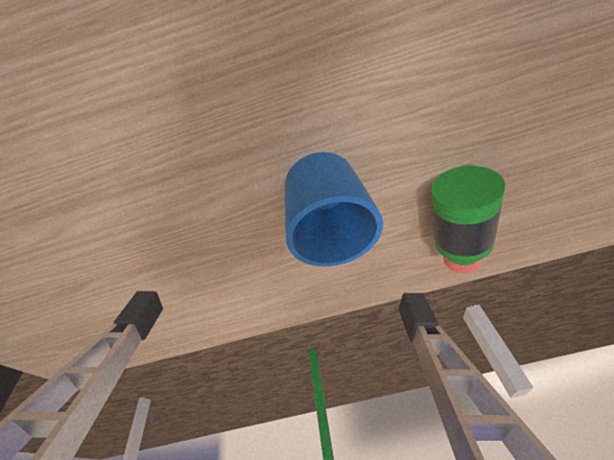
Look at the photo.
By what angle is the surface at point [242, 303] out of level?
0°

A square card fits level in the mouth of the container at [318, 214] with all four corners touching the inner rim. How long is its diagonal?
50 millimetres

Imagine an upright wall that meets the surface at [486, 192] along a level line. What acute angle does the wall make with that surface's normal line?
90°

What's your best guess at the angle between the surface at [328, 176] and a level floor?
86°

